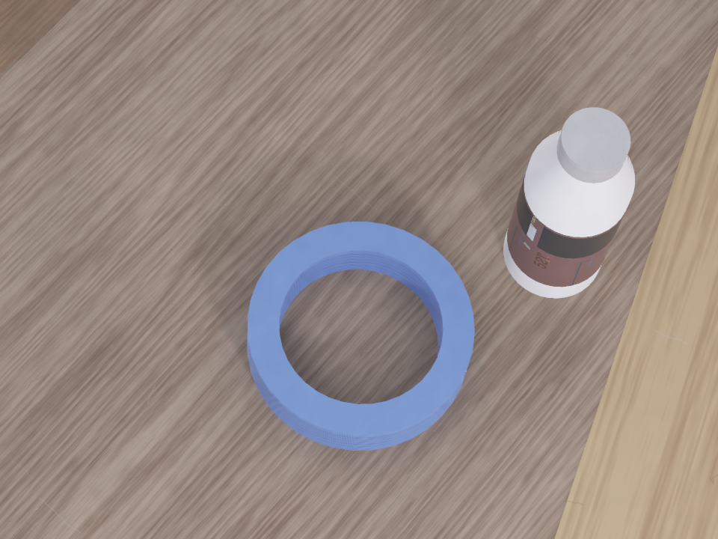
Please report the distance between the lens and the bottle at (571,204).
About 88.6 centimetres.

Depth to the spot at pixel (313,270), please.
About 95.7 centimetres.

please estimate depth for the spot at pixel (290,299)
About 96.0 centimetres.

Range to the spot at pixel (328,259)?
About 95.4 centimetres.

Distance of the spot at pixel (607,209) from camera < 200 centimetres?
Yes.

